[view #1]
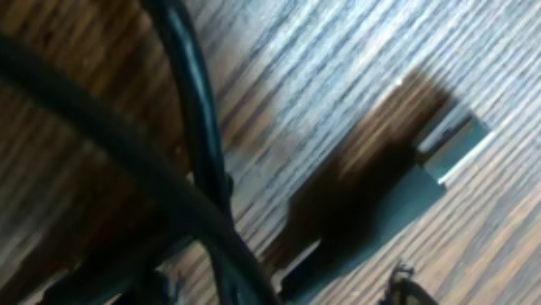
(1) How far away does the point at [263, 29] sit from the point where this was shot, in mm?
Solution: 95 mm
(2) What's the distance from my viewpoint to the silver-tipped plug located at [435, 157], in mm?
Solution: 110 mm
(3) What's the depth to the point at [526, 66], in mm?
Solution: 119 mm
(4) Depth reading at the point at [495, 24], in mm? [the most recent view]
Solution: 110 mm
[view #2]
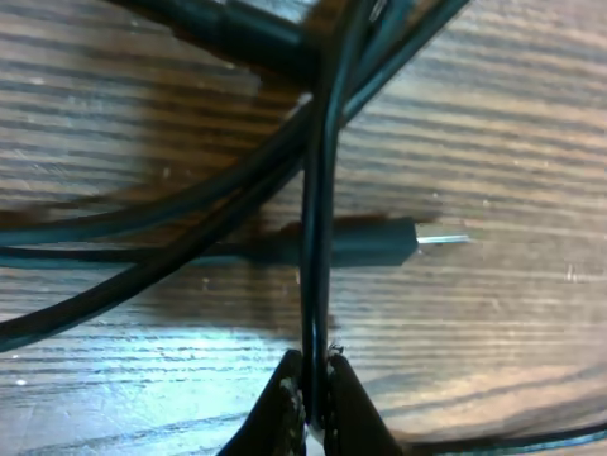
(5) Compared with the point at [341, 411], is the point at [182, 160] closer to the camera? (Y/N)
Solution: N
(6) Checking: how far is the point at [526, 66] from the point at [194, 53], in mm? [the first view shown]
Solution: 69 mm
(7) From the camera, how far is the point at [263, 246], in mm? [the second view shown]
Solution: 97 mm
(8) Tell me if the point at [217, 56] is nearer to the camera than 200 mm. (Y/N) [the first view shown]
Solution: Y
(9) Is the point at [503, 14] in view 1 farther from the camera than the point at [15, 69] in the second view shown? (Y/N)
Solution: Y
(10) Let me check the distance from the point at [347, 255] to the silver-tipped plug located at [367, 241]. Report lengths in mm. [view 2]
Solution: 6 mm
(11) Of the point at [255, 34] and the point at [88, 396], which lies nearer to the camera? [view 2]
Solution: The point at [255, 34]
